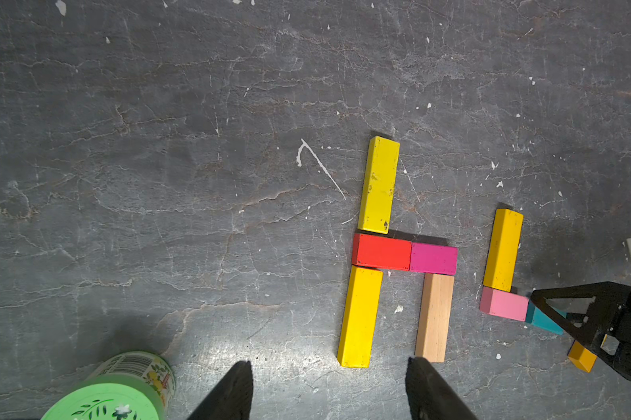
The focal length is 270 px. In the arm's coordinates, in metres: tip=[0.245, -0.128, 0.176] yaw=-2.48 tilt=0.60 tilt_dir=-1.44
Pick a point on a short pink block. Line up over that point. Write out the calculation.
Short pink block: at (504, 304)
Going straight down, the gripper lands at: (274, 293)
Gap right in the image ≈ 0.264 m
Gap up in the image ≈ -0.027 m
Image right, in the arm's axes = (cos(yaw), sin(yaw)) = (cos(-2.48), sin(-2.48)) = (-0.789, -0.614)
Image up, in the arm's axes = (-sin(yaw), cos(yaw)) = (0.614, -0.789)
Move = gap right · image right + gap up · image up = 0.264 · (-0.789, -0.614) + (-0.027) · (0.614, -0.789) = (-0.225, -0.141) m
New position = tip + move = (0.245, -0.128) + (-0.225, -0.141) = (0.020, -0.269) m
Distance to move = √((-0.225)² + (-0.141)²) = 0.266 m
Lined up before the move (within 0.02 m)? 0.266 ≥ 0.02, so no
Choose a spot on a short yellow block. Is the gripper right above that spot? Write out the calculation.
Short yellow block: at (507, 226)
Going straight down, the gripper lands at: (274, 293)
Gap right in the image ≈ 0.271 m
Gap up in the image ≈ 0.059 m
Image right, in the arm's axes = (cos(yaw), sin(yaw)) = (cos(-2.48), sin(-2.48)) = (-0.789, -0.614)
Image up, in the arm's axes = (-sin(yaw), cos(yaw)) = (0.614, -0.789)
Move = gap right · image right + gap up · image up = 0.271 · (-0.789, -0.614) + 0.059 · (0.614, -0.789) = (-0.178, -0.213) m
New position = tip + move = (0.245, -0.128) + (-0.178, -0.213) = (0.067, -0.341) m
Distance to move = √((-0.178)² + (-0.213)²) = 0.278 m
Lined up (within 0.02 m)? 0.278 ≥ 0.02, so no
